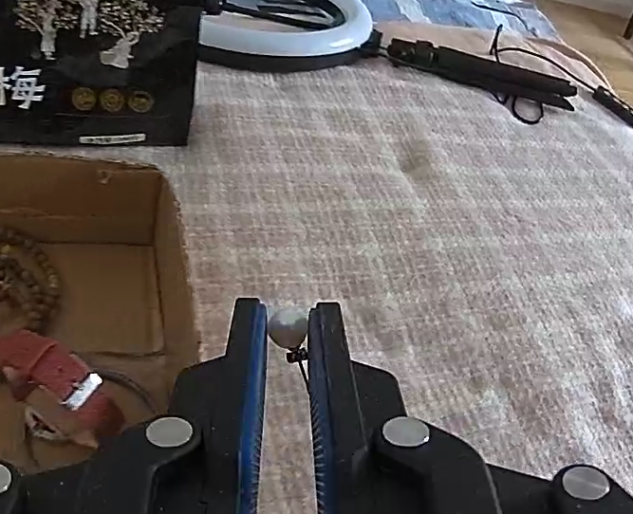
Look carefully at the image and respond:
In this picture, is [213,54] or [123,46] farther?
[213,54]

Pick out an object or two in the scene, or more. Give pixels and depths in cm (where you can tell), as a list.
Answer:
- open cardboard box [176,236]: 27.9 cm
- black snack bag [34,61]: 34.1 cm
- red-strapped watch [53,378]: 21.4 cm
- ring light [290,27]
- pearl earring [286,328]: 13.8 cm

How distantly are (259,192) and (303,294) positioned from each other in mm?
89

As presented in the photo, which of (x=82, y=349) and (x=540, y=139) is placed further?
(x=540, y=139)

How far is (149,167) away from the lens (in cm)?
30.1

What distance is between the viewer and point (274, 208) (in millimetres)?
395

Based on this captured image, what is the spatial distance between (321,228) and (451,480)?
1.053 ft

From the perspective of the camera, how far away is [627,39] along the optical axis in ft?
6.086

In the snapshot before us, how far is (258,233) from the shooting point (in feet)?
1.233

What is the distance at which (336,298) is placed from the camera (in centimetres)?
35.8

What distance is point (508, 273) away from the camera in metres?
0.401

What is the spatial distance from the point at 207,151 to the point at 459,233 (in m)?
0.194

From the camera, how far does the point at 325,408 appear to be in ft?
0.301

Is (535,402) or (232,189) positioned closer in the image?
(535,402)

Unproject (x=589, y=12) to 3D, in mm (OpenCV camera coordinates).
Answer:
(1088, -911, 1961)

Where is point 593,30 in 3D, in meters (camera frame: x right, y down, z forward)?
(1.017, -0.777, 1.827)

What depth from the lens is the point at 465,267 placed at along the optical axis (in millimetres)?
395

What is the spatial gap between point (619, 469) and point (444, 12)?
64.2cm
